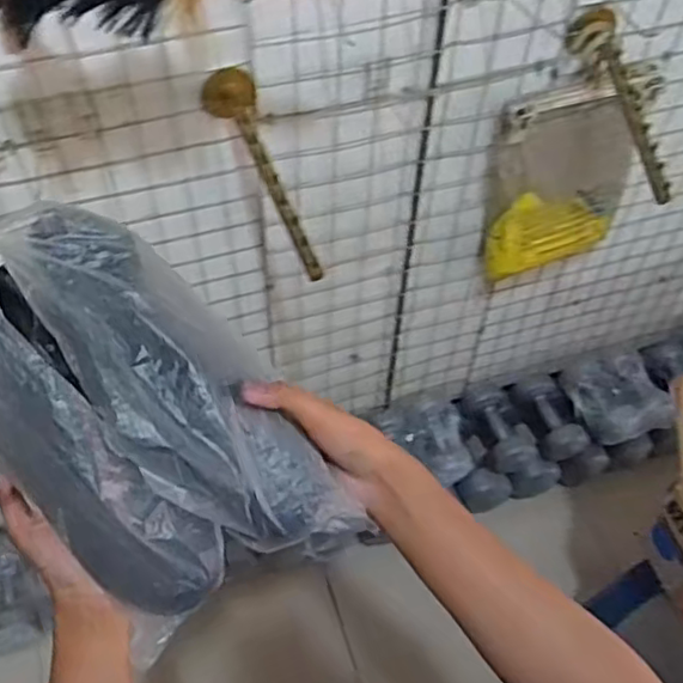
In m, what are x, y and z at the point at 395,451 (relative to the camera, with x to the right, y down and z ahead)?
(0.036, 0.074, 0.495)

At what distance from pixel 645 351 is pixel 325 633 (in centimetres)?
94.8

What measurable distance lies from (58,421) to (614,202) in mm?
1098

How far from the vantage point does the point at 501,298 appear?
1.49 meters

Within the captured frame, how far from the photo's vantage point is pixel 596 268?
1.53 metres

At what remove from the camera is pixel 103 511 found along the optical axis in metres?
0.43

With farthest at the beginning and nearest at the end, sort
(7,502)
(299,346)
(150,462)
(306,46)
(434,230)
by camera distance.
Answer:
(299,346)
(434,230)
(306,46)
(7,502)
(150,462)

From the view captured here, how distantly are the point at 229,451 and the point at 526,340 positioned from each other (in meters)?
1.26

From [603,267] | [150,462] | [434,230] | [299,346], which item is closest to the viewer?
[150,462]

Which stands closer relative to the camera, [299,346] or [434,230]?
[434,230]

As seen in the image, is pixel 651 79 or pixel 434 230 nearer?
pixel 651 79

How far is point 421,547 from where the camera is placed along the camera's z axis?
48.7 cm

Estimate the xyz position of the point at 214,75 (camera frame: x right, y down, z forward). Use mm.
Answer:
(-156, -326, 906)

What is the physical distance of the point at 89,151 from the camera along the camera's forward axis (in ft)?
3.00

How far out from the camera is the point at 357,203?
3.802 feet

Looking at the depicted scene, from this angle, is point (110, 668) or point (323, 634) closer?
point (110, 668)

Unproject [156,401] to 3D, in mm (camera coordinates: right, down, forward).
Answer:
(-116, 37, 457)

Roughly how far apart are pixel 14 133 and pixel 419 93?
1.748 feet

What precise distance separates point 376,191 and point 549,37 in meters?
0.32

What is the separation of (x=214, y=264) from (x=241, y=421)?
0.72 metres

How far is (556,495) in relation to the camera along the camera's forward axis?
1706 mm

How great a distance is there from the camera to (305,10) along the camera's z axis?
0.89 metres

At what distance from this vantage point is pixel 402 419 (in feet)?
5.41
